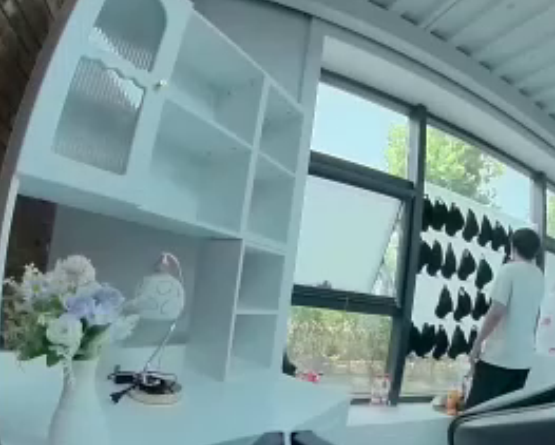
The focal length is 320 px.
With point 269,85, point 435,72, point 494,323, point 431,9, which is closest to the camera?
point 269,85

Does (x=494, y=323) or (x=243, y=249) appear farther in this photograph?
(x=494, y=323)

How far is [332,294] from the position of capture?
6.468 ft

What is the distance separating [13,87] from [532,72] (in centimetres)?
322.0

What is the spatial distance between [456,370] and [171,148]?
260.2 centimetres

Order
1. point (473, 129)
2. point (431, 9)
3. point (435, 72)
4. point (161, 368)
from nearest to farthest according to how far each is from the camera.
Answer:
point (161, 368) → point (431, 9) → point (435, 72) → point (473, 129)

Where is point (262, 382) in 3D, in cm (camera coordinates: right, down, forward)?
(-5.6, 58.5, 106.9)

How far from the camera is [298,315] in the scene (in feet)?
6.48

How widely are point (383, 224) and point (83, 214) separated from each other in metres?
1.89

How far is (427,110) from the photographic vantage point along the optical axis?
2.51 m

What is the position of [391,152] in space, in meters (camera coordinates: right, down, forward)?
(0.859, -0.545, 2.369)

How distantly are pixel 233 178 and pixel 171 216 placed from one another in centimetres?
36.8

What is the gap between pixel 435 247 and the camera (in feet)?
7.58

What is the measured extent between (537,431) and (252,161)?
115.2 cm

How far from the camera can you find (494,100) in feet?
7.53

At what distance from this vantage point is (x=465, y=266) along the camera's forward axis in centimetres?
237.7

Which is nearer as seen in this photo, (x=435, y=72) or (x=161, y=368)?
(x=161, y=368)

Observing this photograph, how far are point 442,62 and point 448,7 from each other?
0.39m

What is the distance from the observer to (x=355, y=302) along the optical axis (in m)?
2.02

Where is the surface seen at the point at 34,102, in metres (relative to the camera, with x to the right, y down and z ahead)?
(-0.510, -0.273, 0.583)

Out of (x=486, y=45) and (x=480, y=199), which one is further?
(x=480, y=199)

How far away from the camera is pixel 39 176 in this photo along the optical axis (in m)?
0.59

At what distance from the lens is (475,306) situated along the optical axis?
92.64 inches
